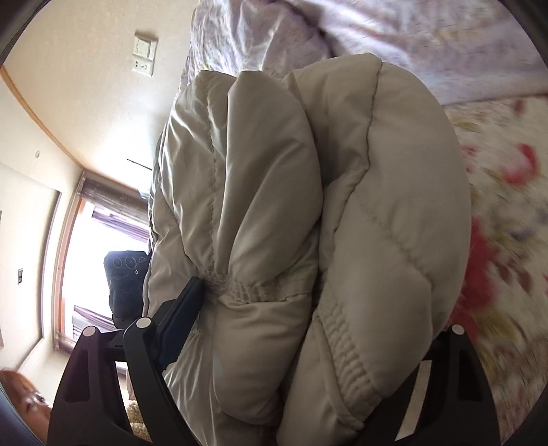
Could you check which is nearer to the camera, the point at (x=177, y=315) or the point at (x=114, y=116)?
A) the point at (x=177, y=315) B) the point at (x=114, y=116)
A)
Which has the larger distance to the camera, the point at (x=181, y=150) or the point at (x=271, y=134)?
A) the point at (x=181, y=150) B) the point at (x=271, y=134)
A)
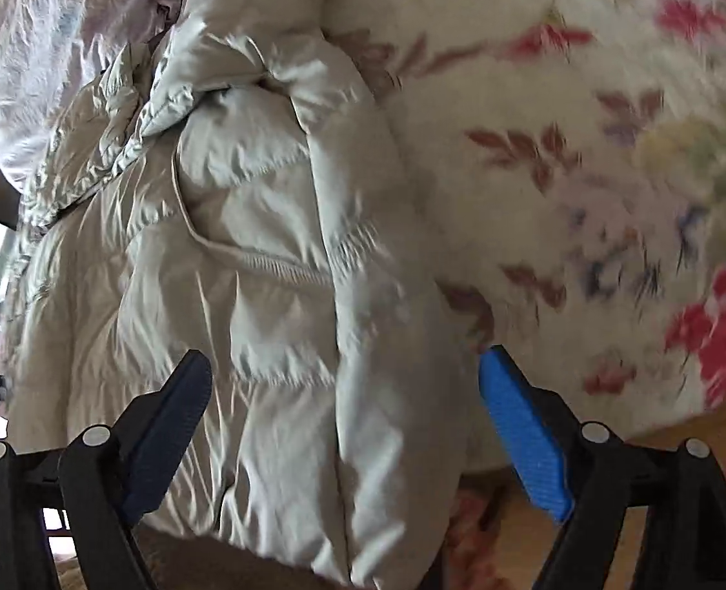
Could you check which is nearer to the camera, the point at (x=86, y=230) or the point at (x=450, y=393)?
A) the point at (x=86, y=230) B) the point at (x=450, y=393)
B)
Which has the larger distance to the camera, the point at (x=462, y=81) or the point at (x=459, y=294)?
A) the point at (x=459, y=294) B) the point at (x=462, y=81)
B)
